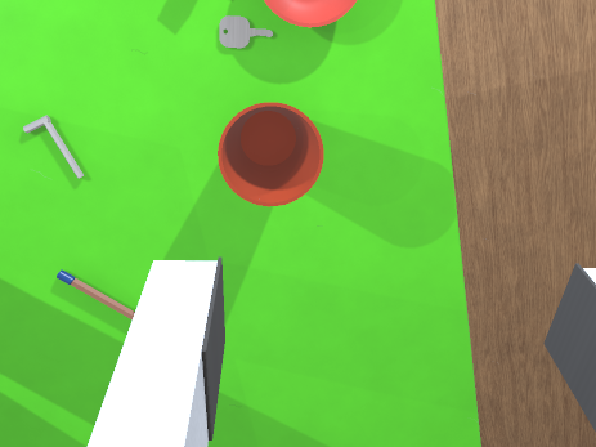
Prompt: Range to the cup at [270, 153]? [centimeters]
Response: Roughly 45.3 cm

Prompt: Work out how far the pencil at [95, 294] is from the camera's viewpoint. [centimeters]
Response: Roughly 47.9 cm

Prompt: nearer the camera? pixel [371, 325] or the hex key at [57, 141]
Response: The hex key at [57, 141]

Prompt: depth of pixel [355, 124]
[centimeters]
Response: Roughly 45.5 cm

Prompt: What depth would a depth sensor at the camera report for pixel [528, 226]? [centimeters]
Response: Roughly 120.0 cm

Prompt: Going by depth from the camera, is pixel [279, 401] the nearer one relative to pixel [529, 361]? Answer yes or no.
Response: Yes

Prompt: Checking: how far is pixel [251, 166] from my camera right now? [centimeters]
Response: Roughly 44.1 cm

